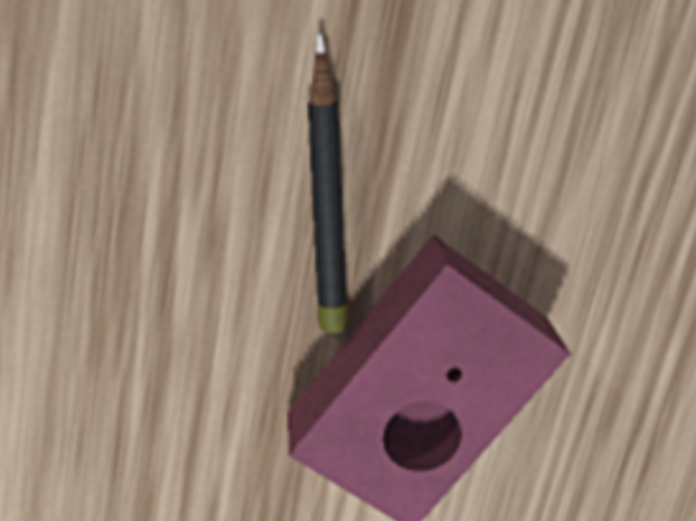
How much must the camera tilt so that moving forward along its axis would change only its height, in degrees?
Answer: 21°
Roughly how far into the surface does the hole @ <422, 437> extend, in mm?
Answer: 24 millimetres
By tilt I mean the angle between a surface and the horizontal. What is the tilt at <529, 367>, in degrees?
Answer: 0°
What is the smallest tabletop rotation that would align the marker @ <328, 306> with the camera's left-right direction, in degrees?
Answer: 88°
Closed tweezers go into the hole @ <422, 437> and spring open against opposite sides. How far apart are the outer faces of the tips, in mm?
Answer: 40 millimetres
